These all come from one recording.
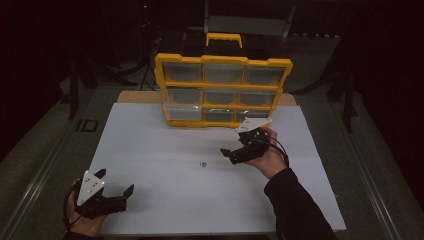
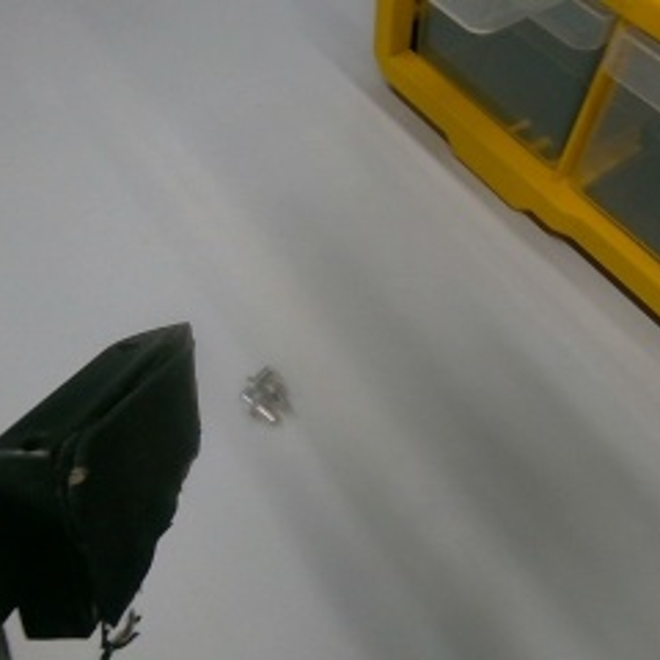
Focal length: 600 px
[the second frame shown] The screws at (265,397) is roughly 18 millimetres across.
